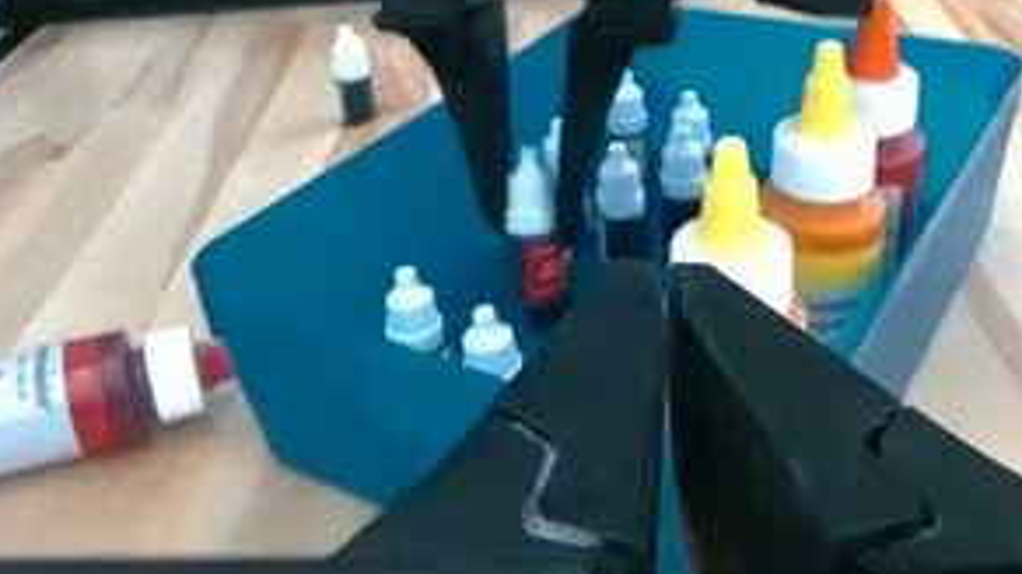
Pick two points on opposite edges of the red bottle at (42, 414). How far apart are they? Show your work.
Actual span ≈ 3.5 cm
Endpoints: (26, 348), (55, 463)
Span in the image = √((55 − 26)² + (463 − 348)²) = 119 px
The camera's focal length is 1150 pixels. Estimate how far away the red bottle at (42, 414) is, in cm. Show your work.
Distance from the camera = focal length × actual span / span in the image = 1150 × 3.5 / 119 = 33.8 cm
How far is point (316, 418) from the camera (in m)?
0.313
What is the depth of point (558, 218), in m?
0.346
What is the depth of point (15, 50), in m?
0.696
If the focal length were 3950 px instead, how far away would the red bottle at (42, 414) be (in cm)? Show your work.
Distance from the camera = focal length × actual span / span in the image = 3950 × 3.5 / 119 = 116.2 cm
